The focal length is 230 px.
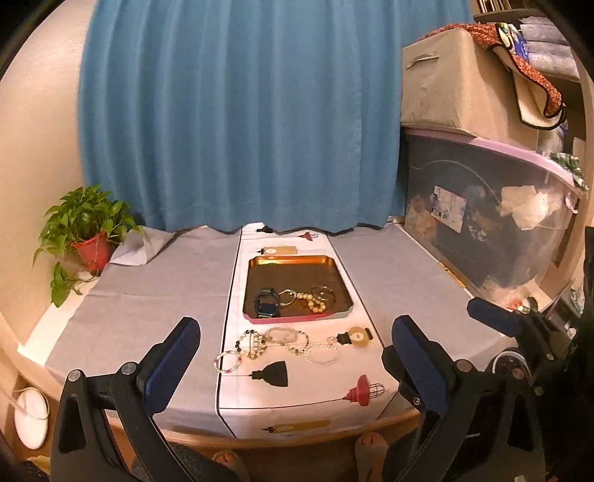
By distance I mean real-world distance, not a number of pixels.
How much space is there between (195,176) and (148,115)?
316mm

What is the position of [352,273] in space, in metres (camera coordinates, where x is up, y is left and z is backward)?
(-0.065, -0.169, -0.652)

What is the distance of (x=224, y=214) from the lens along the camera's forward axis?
81.5 cm

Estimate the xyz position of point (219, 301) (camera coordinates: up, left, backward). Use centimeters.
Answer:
(-12.5, 18.8, -54.1)

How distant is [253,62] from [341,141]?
42.7 centimetres

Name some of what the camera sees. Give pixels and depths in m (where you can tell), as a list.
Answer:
- potted plant (87, 237)
- pearl bracelet (316, 303)
- blue curtain (238, 111): 0.663 m
- copper tray (293, 261): 0.707 m
- dark watch (266, 302): 0.529 m
- large clear storage bin (494, 225)

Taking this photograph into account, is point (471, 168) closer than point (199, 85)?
Yes

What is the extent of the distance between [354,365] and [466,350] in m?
0.28

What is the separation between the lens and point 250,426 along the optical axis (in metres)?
0.33

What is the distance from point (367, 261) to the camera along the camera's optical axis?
71.1cm

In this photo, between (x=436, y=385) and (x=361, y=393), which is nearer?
(x=436, y=385)

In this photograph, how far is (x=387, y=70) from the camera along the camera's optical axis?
1.924 ft

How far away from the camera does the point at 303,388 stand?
0.35m

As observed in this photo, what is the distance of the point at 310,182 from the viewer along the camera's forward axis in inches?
30.71

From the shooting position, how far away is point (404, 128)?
734mm

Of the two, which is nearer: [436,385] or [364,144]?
[436,385]

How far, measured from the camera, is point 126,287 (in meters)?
0.56

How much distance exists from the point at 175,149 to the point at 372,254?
30.90 inches
